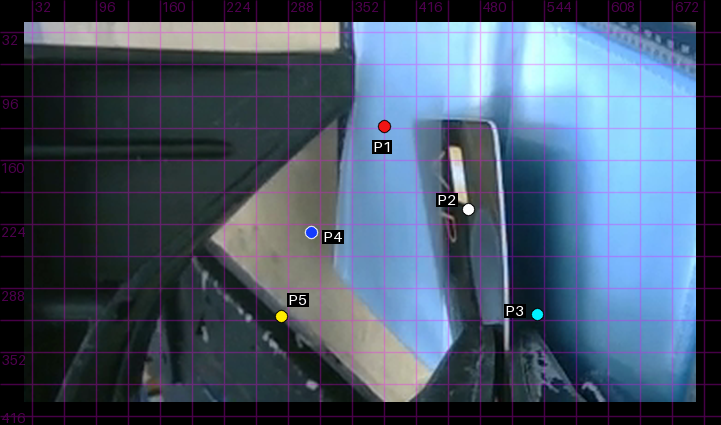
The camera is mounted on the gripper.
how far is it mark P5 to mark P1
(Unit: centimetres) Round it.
14 cm
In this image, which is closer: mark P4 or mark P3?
mark P3
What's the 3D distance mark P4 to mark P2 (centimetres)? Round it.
12 cm
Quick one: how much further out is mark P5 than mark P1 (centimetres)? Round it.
13 cm
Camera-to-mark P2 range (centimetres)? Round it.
16 cm
